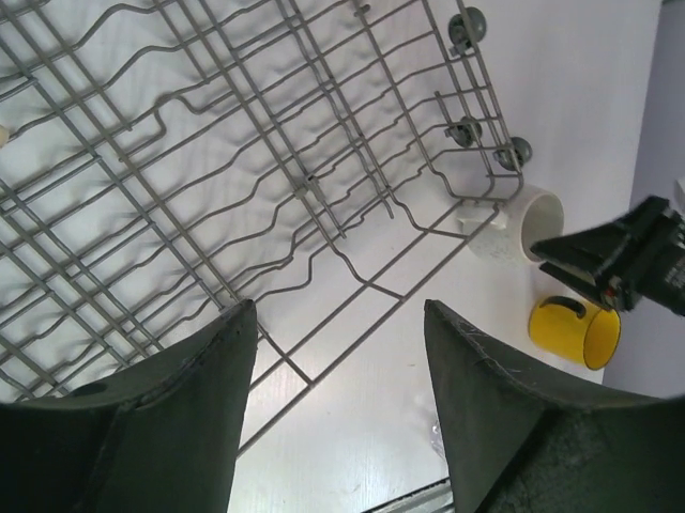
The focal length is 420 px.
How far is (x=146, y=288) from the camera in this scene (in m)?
0.329

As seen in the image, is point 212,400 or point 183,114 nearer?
point 212,400

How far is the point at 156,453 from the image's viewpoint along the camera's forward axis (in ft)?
0.231

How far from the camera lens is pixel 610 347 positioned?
0.565m

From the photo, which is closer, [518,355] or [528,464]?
[528,464]

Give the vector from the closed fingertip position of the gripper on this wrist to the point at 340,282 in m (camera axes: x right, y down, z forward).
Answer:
(-0.003, 0.007, 0.273)

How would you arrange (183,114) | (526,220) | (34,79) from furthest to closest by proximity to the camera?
(526,220)
(183,114)
(34,79)

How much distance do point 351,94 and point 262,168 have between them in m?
0.113

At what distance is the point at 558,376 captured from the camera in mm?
80

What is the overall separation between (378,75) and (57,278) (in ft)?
1.062

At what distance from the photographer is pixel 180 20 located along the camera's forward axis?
30.9cm

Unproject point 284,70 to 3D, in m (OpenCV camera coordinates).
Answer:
(-0.053, -0.161, 0.355)

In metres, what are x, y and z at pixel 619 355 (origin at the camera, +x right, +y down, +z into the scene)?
(0.506, 0.182, 0.763)

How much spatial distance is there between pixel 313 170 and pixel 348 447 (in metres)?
0.306

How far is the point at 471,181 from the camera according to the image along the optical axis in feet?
1.607

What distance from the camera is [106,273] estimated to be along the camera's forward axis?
0.313 meters

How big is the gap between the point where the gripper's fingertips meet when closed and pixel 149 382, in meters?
0.079

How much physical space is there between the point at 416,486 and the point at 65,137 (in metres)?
0.538

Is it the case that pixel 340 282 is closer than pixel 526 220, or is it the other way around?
pixel 340 282

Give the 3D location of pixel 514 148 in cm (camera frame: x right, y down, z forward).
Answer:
(15.5, -10.0, 38.0)

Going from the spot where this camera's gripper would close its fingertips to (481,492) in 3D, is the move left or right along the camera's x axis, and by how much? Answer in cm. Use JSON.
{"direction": "right", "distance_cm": 3.1}

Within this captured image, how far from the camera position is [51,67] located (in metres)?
0.274

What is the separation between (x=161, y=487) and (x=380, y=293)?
0.383 metres

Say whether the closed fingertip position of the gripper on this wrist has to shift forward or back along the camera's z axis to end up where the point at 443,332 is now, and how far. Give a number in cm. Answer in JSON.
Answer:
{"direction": "back", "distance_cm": 3.0}

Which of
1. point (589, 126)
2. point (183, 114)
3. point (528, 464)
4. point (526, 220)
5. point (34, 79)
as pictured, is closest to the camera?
point (528, 464)

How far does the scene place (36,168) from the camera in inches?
11.05

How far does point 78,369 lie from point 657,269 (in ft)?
1.633
